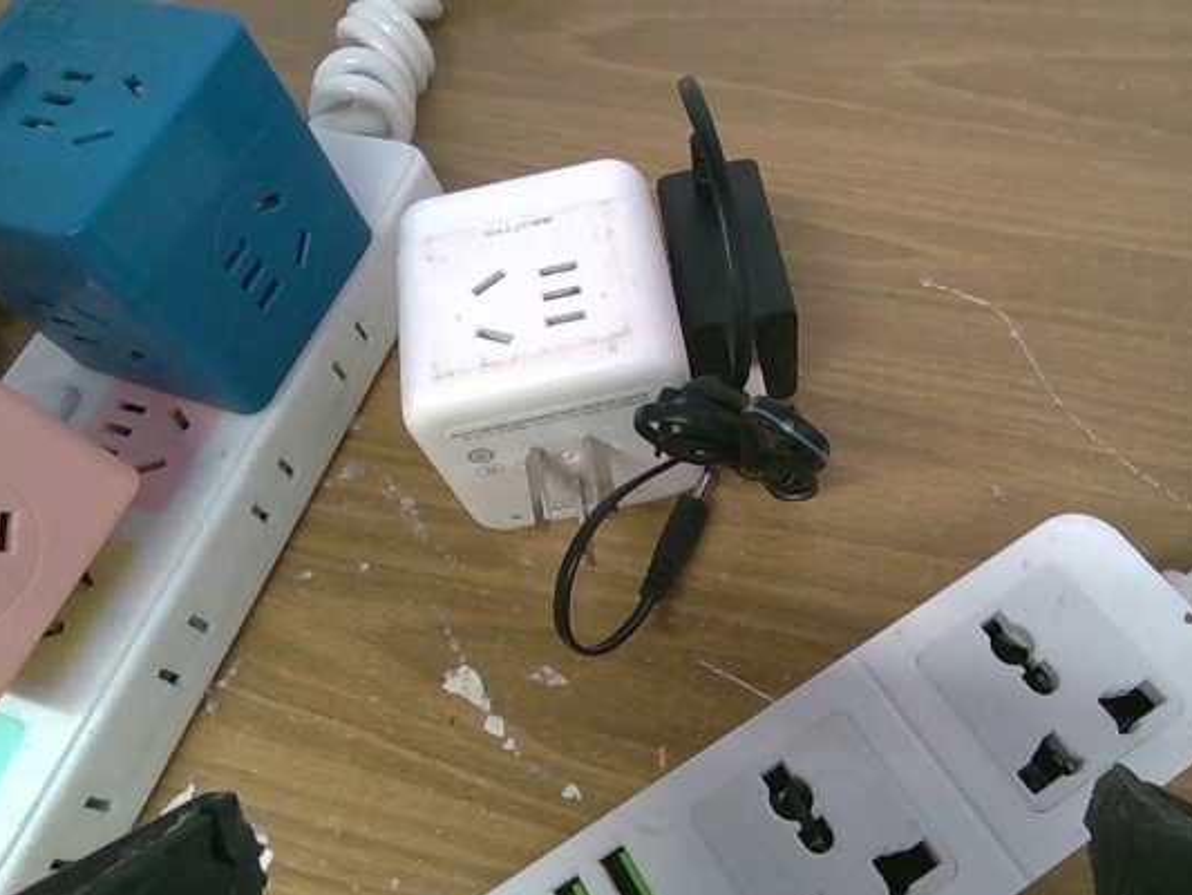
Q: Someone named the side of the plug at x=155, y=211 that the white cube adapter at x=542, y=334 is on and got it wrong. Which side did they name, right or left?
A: Left.
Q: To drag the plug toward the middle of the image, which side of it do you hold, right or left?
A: Right.
